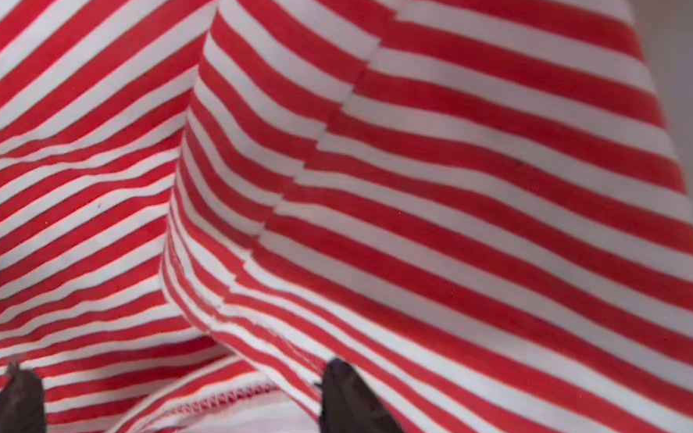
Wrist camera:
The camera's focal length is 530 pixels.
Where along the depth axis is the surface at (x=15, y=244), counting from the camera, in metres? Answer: 0.165 metres.
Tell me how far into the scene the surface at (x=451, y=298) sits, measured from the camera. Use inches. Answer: 5.3 inches.
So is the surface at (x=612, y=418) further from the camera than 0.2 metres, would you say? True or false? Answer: False.
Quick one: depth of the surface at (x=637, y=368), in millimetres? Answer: 138 millimetres.
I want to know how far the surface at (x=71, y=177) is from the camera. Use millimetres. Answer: 153 millimetres.
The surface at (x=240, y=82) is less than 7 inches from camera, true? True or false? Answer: True.
